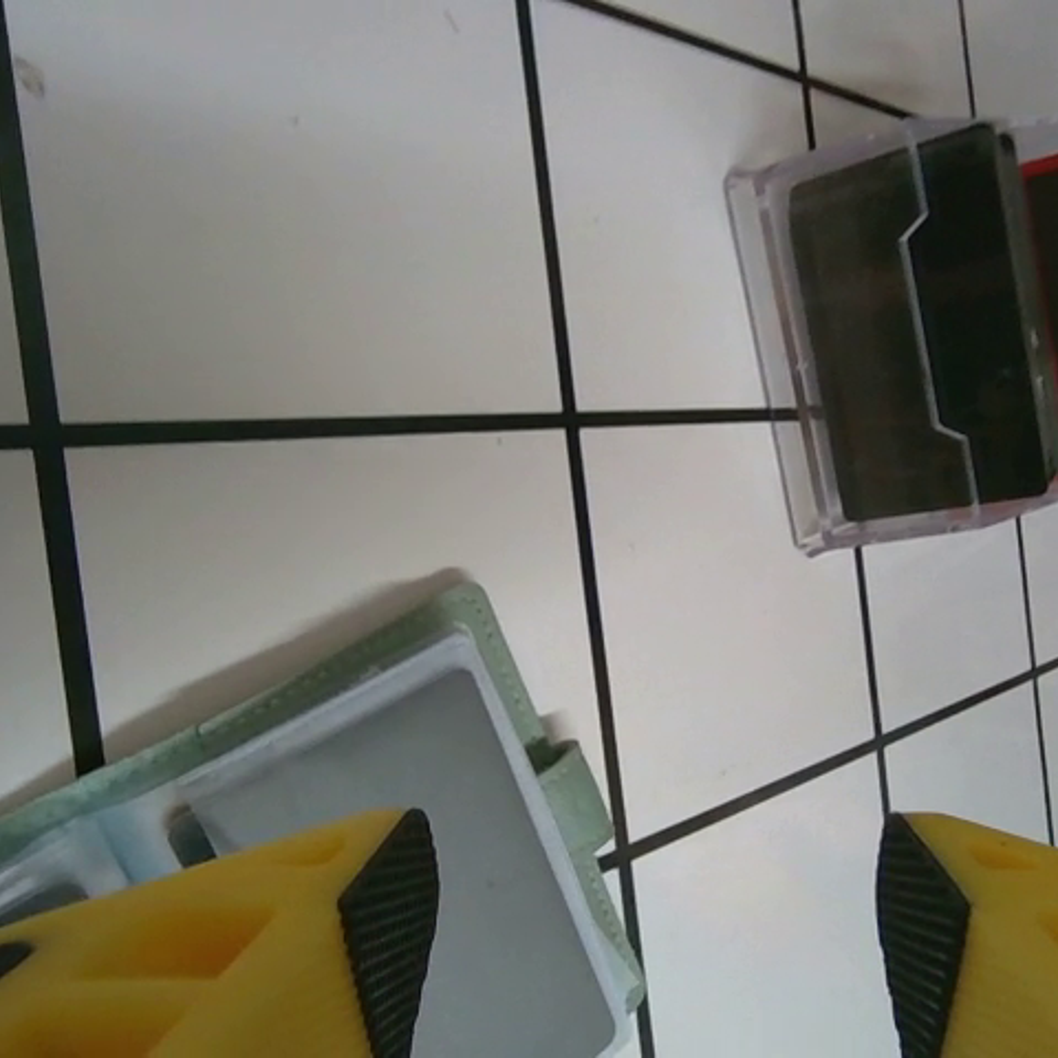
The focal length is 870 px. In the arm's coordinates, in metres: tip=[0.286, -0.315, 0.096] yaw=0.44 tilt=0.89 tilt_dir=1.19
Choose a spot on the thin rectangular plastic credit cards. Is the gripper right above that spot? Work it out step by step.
Thin rectangular plastic credit cards: at (913, 331)
Where the gripper would land: (361, 764)
Offset right in the image ≈ 0.129 m
Offset up in the image ≈ 0.097 m
Image right, in the arm's axes = (cos(yaw), sin(yaw)) = (cos(0.44), sin(0.44)) = (0.905, 0.426)
Image up, in the arm's axes = (-sin(yaw), cos(yaw)) = (-0.426, 0.905)
Move = offset right × image right + offset up × image up = 0.129 × (0.905, 0.426) + 0.097 × (-0.426, 0.905) = (0.075, 0.143) m
Target = tip + move = (0.286, -0.315) + (0.075, 0.143) = (0.361, -0.172) m
Distance to move = √(0.075² + 0.143²) = 0.161 m
Lined up (within 0.02 m)? 0.161 ≥ 0.02, so no
